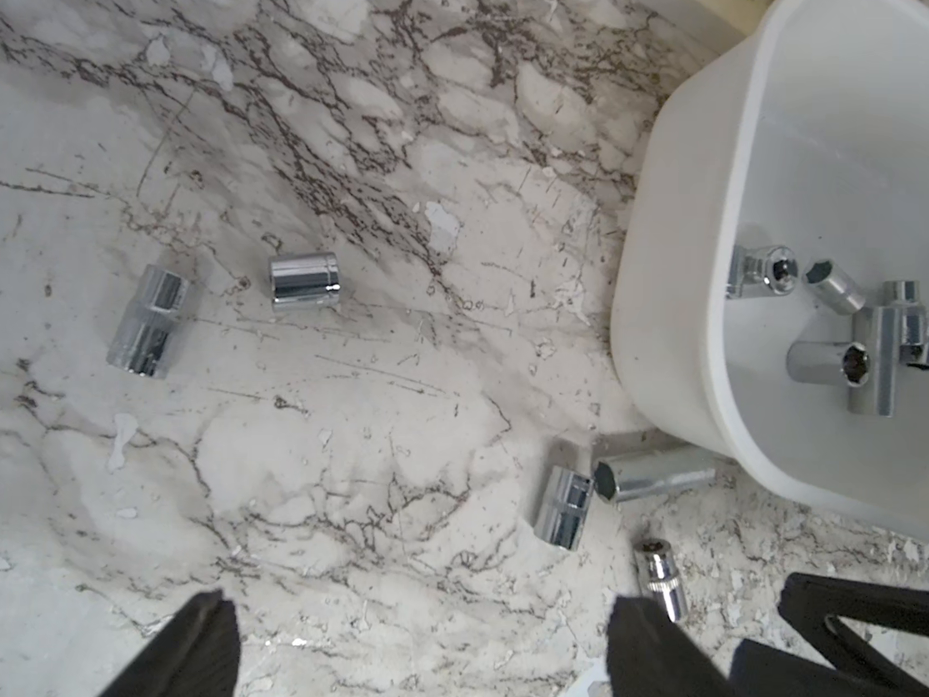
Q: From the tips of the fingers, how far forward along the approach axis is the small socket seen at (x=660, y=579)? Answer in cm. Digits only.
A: 9.0
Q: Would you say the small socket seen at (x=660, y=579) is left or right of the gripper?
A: right
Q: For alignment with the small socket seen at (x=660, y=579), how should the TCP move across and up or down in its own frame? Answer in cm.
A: 9.6 to the right / 10.4 down
